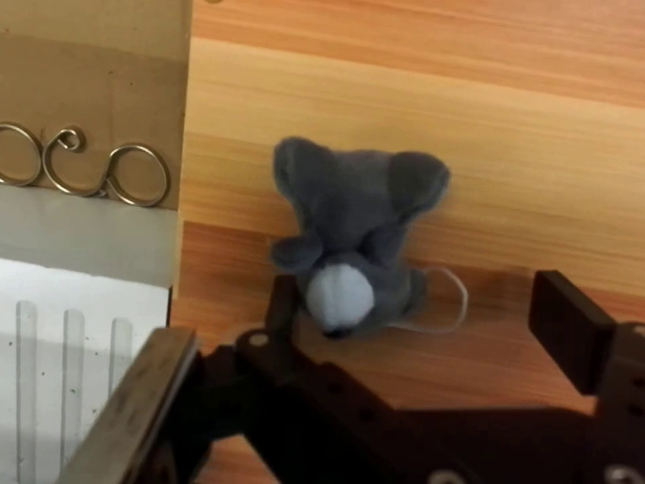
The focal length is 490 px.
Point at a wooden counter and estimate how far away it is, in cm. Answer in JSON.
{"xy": [580, 168], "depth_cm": 15.7}
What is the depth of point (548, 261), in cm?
16.6
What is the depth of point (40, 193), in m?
0.28
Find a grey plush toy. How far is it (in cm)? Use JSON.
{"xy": [355, 202], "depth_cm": 14.1}
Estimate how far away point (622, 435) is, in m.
0.08
